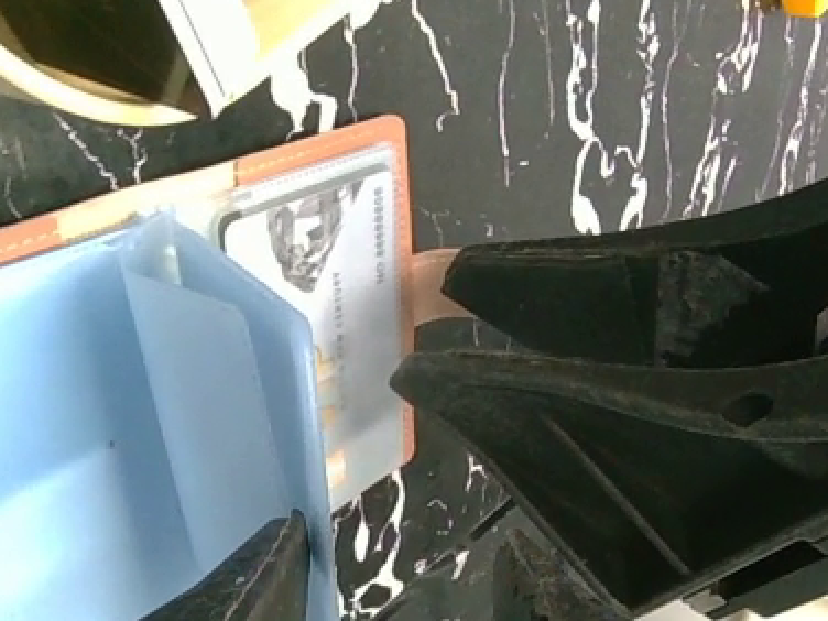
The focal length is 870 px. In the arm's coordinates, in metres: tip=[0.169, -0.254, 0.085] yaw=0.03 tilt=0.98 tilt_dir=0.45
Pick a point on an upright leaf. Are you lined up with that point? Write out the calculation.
Upright leaf: pixel (269, 489)
Where the gripper would land if lowered vertically: (171, 434)
Gap right in the image ≈ -0.009 m (measured parallel to the ground, though from here the point appears right of the landing spot)
Gap up in the image ≈ 0.006 m (measured parallel to the ground, though from here the point appears below the landing spot)
Image right, in the arm's axes = (cos(yaw), sin(yaw)) = (cos(0.03), sin(0.03)) = (1.000, 0.030)
Image up, in the arm's axes = (-sin(yaw), cos(yaw)) = (-0.030, 1.000)
Move = gap right × image right + gap up × image up = -0.009 × (1.000, 0.030) + 0.006 × (-0.030, 1.000) = (-0.009, 0.006) m
Target = tip + move = (0.169, -0.254) + (-0.009, 0.006) = (0.160, -0.248) m
Length of the move = √((-0.009)² + 0.006²) = 0.011 m
Lined up (within 0.02 m)? 0.011 < 0.02, so yes
